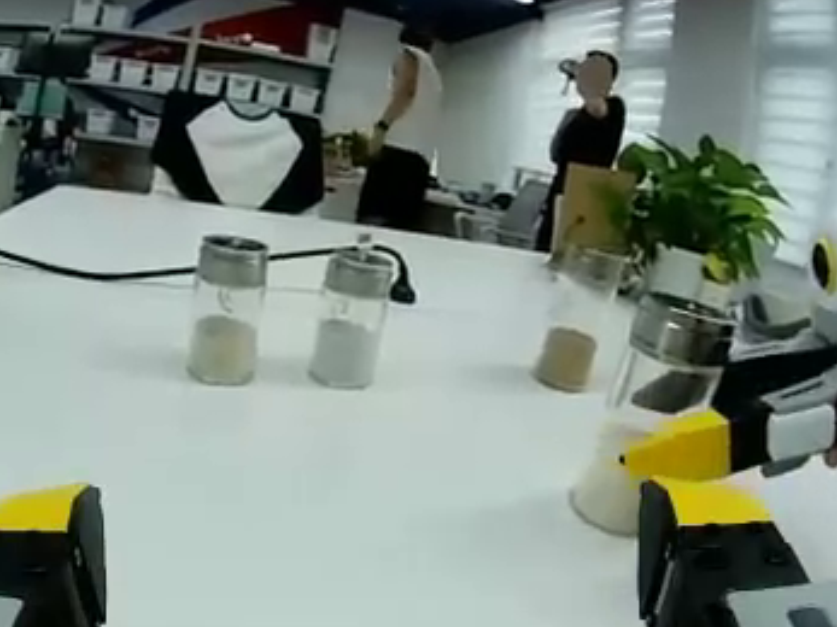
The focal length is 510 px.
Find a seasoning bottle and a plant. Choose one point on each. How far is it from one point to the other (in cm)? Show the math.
Seasoning bottle: pixel (232, 261), depth: about 29.5 cm
Plant: pixel (705, 201), depth: about 78.9 cm
Gap across the image: about 69.9 cm
Depth gap = 78.9 - 29.5 = 49.4 cm
Total distance = sqrt(gap across the image^2 + depth gap^2) = sqrt(69.9^2 + 49.4^2) = 85.6 cm
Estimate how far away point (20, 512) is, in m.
0.075
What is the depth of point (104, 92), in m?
4.139
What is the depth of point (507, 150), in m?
4.200
